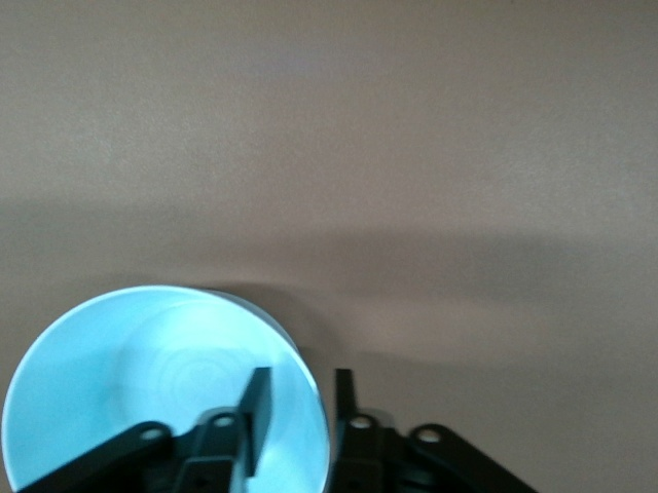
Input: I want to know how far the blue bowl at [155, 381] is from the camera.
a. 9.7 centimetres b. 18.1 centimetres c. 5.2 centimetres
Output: b. 18.1 centimetres
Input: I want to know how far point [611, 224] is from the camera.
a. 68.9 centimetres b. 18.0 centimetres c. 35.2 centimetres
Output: b. 18.0 centimetres
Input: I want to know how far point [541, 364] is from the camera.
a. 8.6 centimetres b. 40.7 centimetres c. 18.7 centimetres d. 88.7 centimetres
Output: c. 18.7 centimetres
